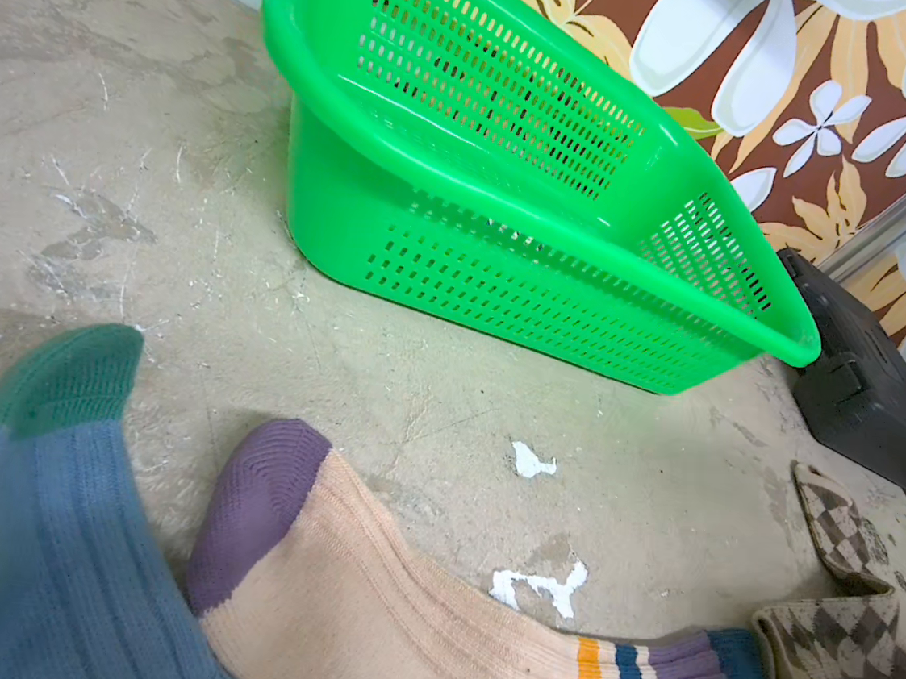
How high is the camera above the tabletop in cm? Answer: 19.1 cm
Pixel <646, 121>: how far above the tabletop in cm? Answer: 8.7 cm
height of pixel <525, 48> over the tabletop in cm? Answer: 8.1 cm
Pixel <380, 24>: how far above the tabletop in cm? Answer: 4.7 cm
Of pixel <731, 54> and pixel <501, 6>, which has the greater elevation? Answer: pixel <731, 54>
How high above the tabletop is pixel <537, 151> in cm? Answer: 2.8 cm
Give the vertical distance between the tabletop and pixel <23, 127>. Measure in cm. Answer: 0.0 cm
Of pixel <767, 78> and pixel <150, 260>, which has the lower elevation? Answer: pixel <150, 260>
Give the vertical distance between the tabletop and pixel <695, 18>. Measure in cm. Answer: 15.1 cm
